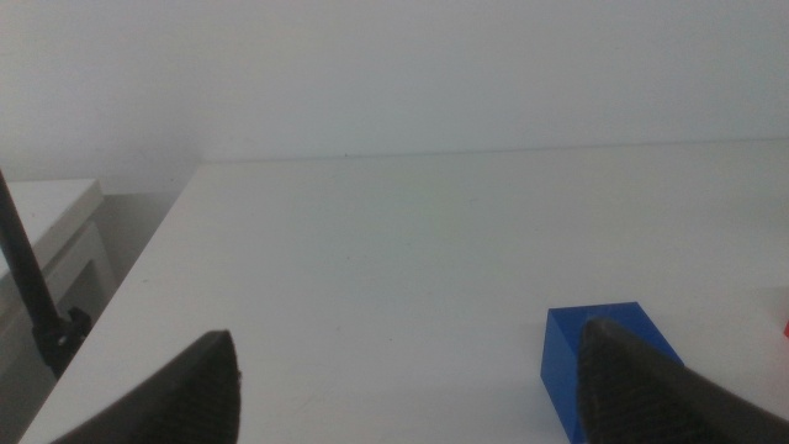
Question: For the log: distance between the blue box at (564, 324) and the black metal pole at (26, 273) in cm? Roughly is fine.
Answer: Roughly 38 cm.

